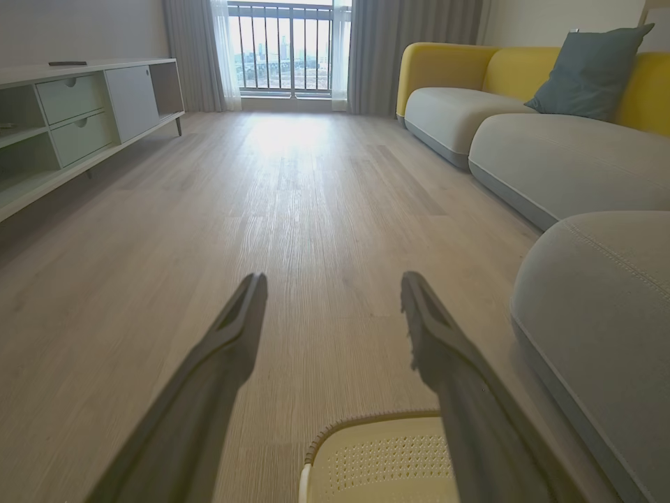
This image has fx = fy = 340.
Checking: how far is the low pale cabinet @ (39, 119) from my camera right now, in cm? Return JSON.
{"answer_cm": 111.5}

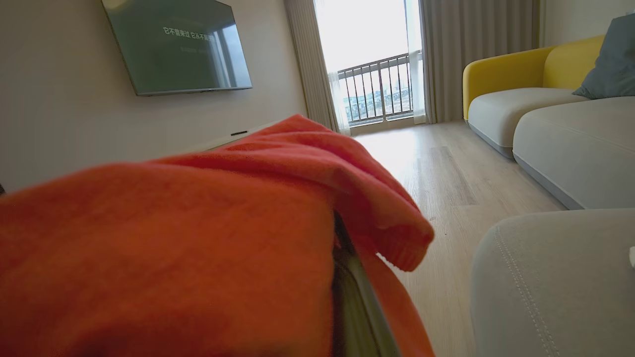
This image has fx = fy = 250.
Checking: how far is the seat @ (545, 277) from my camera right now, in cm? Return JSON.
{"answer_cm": 30.6}

